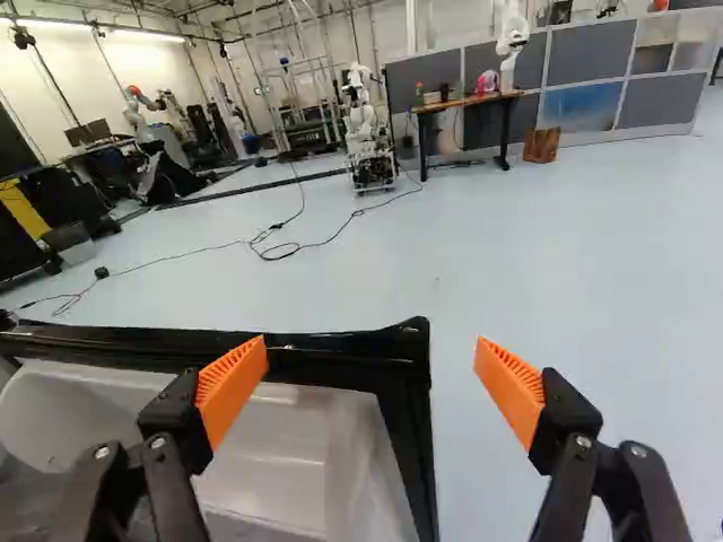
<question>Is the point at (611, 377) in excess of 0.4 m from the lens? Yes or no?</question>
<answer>Yes.</answer>
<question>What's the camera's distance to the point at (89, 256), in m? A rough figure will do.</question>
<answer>2.90 m.</answer>
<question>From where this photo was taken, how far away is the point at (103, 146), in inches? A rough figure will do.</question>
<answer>187 in.</answer>
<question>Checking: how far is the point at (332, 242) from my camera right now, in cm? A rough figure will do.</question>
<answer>219 cm.</answer>
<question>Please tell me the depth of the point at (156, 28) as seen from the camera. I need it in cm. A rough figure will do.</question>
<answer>624 cm.</answer>
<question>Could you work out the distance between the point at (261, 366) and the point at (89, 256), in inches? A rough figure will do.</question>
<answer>161 in.</answer>
